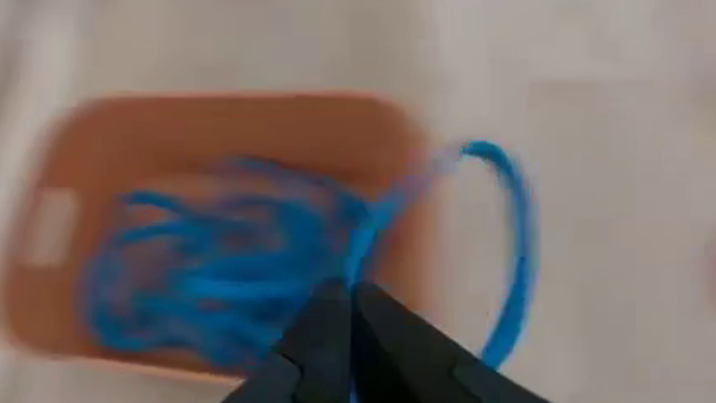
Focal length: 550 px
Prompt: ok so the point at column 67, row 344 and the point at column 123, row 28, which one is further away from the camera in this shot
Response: The point at column 123, row 28

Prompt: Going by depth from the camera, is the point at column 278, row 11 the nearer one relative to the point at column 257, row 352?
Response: No

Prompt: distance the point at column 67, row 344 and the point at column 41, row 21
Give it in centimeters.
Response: 22.5 cm

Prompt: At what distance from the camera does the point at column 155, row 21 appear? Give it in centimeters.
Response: 30.7 cm

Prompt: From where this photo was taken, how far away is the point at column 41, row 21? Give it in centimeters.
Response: 32.1 cm

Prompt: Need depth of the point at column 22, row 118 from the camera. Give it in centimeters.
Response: 29.1 cm

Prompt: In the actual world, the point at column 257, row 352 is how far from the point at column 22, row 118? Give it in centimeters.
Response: 20.3 cm

